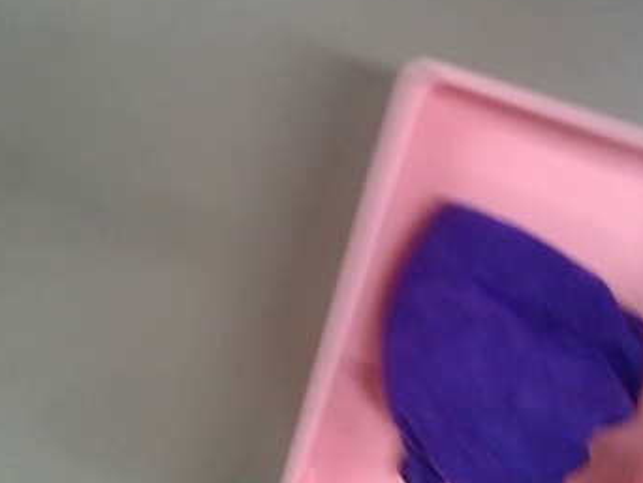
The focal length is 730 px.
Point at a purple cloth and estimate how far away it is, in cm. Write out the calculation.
Position in the image: (514, 352)
Edge pixels: (386, 326), (617, 421)
Apparent size = √((617 - 386)² + (421 - 326)²) = 250 px
True size ≈ 16.1 cm
Distance = focal length × true size / apparent size = 730 × 16.1 / 250 = 47.0 cm
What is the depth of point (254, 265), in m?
0.476
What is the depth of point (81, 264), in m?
0.479
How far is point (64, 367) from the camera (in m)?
0.504
